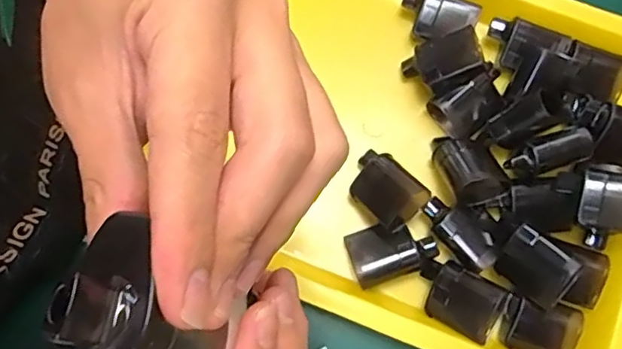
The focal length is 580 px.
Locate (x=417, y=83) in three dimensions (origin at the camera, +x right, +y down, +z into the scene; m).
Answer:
(0.077, -0.066, 0.418)

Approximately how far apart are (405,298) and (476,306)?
4.6 centimetres

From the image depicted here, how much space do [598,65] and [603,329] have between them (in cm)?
18.6

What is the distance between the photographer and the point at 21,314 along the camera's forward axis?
35.6 cm

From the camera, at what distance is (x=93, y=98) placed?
0.509 ft

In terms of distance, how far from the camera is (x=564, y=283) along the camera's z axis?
1.132 feet

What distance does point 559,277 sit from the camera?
34.6 cm

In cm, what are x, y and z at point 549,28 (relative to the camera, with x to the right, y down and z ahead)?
(17.0, -10.4, 41.0)

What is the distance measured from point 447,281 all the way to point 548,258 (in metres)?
0.062

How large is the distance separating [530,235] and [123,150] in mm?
277

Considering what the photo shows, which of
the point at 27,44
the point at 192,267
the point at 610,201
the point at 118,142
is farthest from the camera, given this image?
the point at 610,201

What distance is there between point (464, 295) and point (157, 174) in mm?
278

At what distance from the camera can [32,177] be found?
32.0 centimetres

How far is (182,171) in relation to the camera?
0.131 meters

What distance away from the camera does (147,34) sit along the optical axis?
0.140m

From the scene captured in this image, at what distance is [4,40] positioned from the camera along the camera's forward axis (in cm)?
27.5

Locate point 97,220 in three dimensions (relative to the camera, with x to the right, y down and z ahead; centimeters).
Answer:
(-5.5, 1.2, 15.0)

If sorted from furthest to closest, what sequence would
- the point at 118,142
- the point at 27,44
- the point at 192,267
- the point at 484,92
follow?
1. the point at 484,92
2. the point at 27,44
3. the point at 118,142
4. the point at 192,267

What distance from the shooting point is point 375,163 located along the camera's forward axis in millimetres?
387

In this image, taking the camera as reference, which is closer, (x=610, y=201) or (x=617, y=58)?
(x=610, y=201)

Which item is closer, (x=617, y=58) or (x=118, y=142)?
(x=118, y=142)

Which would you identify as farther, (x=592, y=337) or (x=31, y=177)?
(x=592, y=337)

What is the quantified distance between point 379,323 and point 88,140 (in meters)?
0.242
